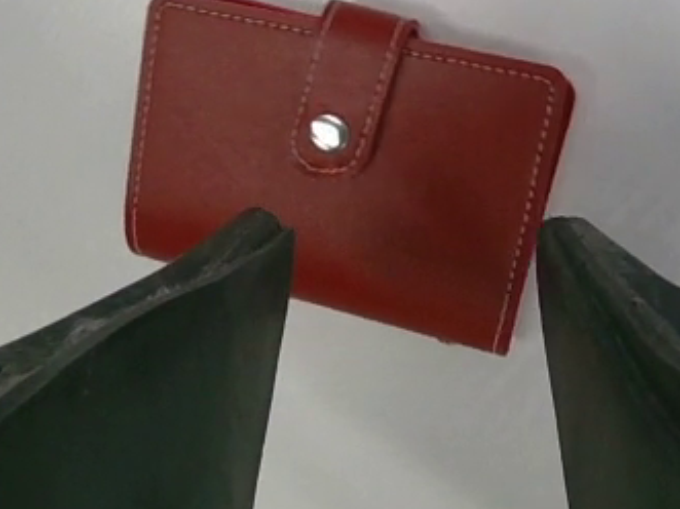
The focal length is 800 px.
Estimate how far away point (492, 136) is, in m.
0.190
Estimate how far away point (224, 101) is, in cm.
19.5
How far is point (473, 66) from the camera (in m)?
0.187
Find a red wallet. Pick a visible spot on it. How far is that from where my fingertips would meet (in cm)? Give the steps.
Where the fingertips would meet: at (408, 242), depth: about 14.9 cm
Red wallet: at (399, 148), depth: about 19.3 cm
Ahead = object depth - fingertip depth = 19.3 - 14.9 = 4.4 cm
Right of the fingertips: about -0.3 cm
Down from the fingertips: about -1.7 cm
Distance = sqrt(ahead^2 + right^2 + down^2) = sqrt(4.4^2 + (-0.3)^2 + (-1.7)^2) = 4.7 cm
